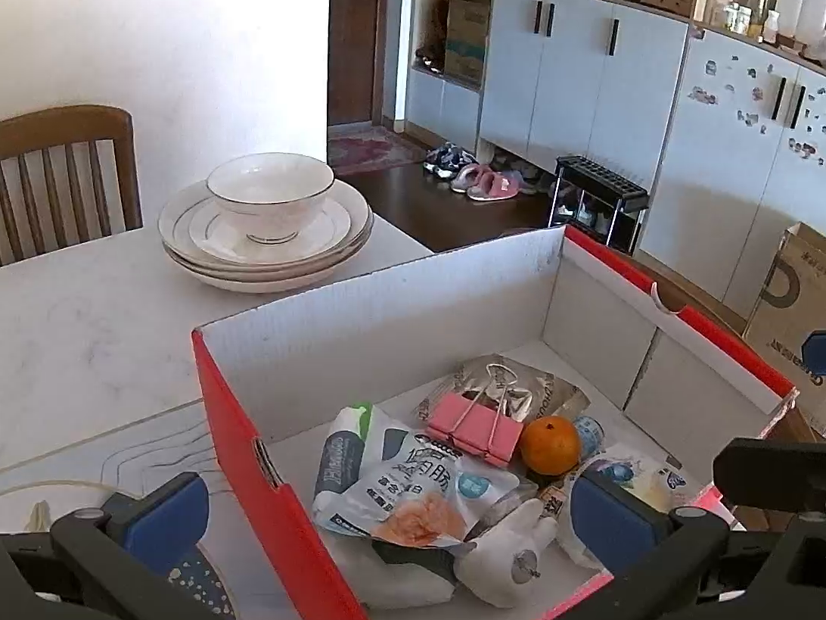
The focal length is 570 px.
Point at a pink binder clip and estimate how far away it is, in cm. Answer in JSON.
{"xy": [486, 433], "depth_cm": 31.4}
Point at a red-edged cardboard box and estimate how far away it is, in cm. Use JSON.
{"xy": [549, 300], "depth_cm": 44.0}
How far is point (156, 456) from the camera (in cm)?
34.8
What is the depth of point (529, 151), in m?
2.360
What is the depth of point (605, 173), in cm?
195.7
